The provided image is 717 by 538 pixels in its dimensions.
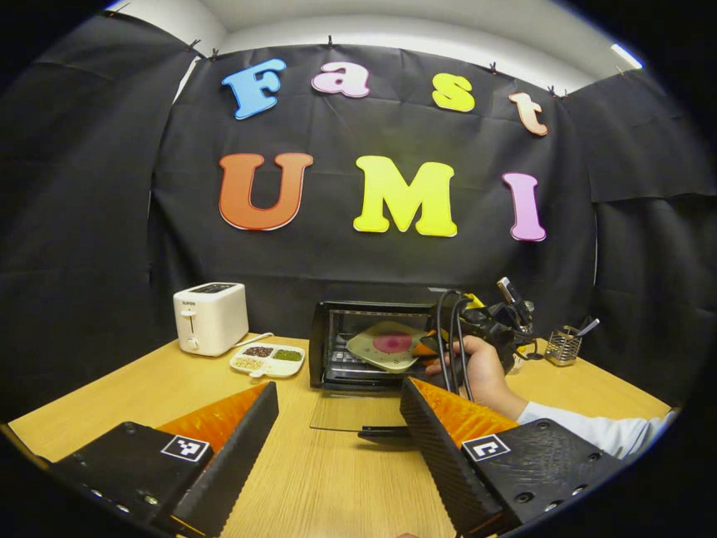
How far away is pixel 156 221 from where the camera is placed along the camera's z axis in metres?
0.681

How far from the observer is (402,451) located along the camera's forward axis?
0.895 ft

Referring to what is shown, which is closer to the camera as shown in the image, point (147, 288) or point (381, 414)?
point (381, 414)

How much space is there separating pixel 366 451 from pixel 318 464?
69mm

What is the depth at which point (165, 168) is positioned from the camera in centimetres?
66.1

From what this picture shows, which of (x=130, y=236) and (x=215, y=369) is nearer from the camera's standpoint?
(x=215, y=369)

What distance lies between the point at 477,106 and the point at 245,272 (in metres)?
1.132

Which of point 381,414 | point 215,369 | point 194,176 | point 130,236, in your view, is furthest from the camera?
point 194,176

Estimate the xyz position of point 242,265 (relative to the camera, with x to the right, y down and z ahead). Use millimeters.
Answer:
(-354, -12, 756)

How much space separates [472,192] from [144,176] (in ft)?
3.592

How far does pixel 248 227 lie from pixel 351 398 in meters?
0.620

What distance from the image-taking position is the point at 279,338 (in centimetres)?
68.9

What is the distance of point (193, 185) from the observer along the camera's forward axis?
2.317ft

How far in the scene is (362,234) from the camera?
0.787 m

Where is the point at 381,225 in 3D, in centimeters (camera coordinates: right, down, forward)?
(7.2, -14.9, 79.7)

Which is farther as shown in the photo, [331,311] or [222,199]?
[222,199]

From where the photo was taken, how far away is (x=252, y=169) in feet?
2.450

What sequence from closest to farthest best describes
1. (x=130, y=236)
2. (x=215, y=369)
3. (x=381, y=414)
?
(x=381, y=414) → (x=215, y=369) → (x=130, y=236)

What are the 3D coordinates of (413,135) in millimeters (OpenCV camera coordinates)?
(198, -524, 806)

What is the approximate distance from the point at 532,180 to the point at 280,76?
3.515ft

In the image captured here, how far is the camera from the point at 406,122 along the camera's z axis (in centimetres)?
80.1

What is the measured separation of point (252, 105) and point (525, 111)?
45.31 inches

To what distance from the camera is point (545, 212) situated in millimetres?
795
